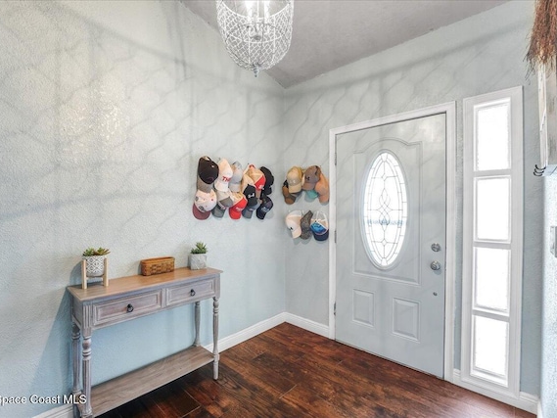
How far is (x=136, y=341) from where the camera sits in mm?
2001

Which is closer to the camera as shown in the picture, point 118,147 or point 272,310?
point 118,147

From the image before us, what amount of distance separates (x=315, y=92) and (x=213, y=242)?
6.24 feet

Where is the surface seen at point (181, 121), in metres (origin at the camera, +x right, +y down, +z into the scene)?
(-0.82, -0.73, 2.27)

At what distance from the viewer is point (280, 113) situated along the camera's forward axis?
321 centimetres

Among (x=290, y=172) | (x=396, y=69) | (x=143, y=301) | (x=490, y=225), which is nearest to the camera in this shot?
(x=143, y=301)

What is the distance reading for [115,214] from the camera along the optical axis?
6.22 feet

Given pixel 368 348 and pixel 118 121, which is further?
pixel 368 348

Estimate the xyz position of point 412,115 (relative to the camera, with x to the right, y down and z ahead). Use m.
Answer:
(1.11, -0.78, 2.34)

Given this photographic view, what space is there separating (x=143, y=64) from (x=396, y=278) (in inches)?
106

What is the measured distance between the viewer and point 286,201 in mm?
3104

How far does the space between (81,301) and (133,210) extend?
719 mm

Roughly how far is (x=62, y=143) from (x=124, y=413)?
5.87 feet

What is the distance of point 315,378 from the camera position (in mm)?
2179

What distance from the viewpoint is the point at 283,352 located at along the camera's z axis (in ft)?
8.36

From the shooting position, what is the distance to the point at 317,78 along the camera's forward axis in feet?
9.75

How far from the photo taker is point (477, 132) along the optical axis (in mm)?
2088

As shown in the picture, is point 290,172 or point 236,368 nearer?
point 236,368

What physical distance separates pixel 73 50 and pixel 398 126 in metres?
2.47

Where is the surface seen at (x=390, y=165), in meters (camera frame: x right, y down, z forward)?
(0.98, -0.38, 2.48)

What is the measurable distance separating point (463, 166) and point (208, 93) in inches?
85.2

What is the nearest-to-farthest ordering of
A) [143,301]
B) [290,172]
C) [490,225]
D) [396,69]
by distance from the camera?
[143,301] → [490,225] → [396,69] → [290,172]

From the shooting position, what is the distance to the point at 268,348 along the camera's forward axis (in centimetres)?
263
